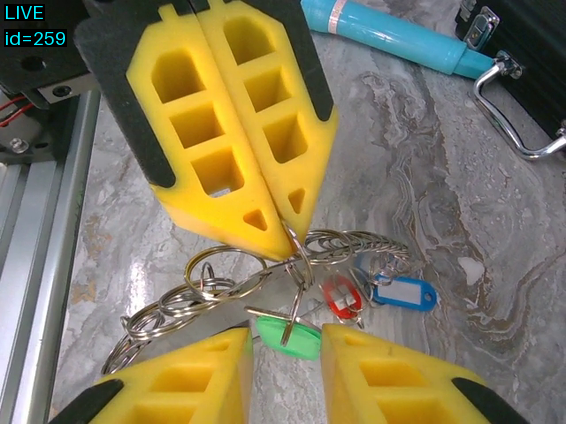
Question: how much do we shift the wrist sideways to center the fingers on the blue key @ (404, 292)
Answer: right: 8.0 cm

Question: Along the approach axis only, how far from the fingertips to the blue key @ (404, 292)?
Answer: approximately 11.7 cm

